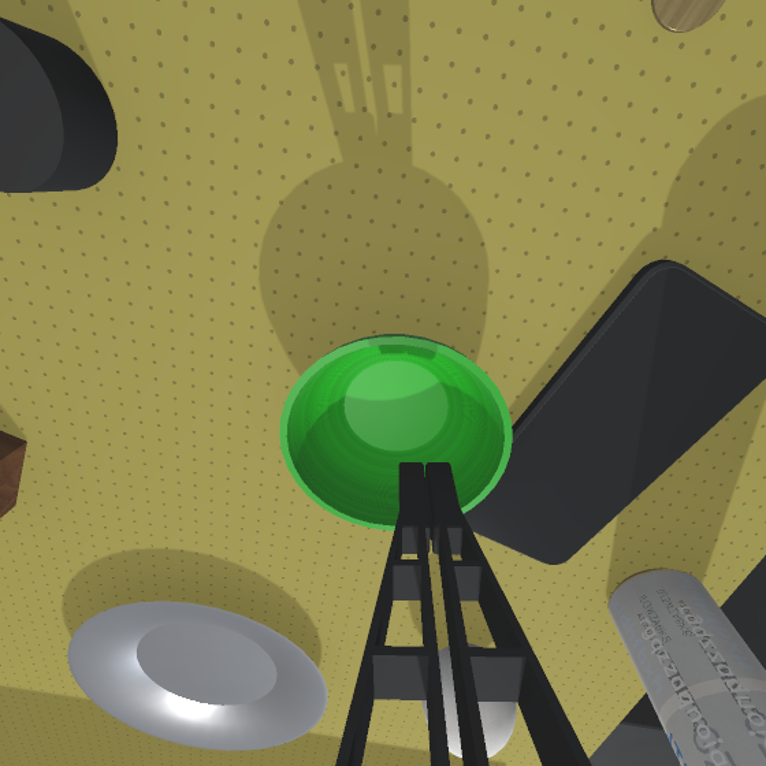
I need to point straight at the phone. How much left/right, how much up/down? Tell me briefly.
Shift 89 mm to the right and 17 mm up.

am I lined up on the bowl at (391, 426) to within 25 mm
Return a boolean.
true

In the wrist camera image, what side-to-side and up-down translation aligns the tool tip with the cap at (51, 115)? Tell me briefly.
Correction is 118 mm to the left and 126 mm up.

